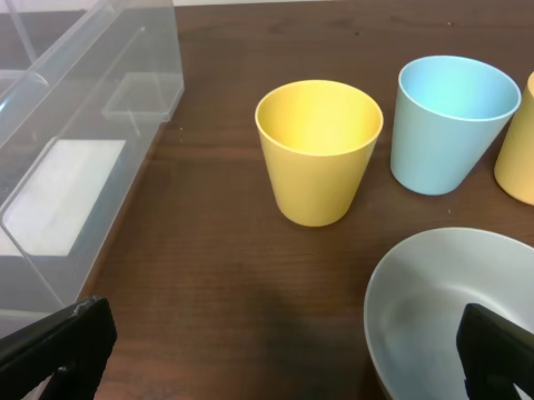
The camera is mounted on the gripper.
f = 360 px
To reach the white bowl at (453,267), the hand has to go right.
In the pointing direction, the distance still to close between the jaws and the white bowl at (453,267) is 11.0 cm.
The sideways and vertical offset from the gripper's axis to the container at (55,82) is 10.7 cm to the left and 5.1 cm up.
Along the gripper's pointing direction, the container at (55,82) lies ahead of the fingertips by 10.3 cm.
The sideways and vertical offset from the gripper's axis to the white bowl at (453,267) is 10.4 cm to the right and 5.7 cm down.
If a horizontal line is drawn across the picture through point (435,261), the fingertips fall below it.
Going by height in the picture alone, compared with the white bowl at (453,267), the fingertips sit lower.
